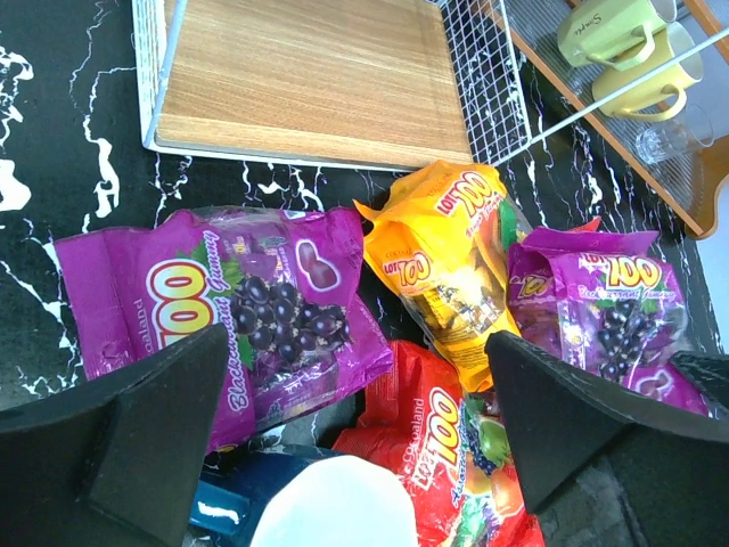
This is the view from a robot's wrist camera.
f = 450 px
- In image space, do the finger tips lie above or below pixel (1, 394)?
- above
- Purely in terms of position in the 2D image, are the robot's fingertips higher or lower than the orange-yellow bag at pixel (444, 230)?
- lower
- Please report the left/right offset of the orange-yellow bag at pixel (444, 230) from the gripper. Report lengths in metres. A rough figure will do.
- right: 0.05 metres
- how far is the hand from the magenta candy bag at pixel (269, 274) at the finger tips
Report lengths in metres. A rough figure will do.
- 0.12 metres
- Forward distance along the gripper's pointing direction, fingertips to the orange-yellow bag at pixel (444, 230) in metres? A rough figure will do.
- 0.14 metres
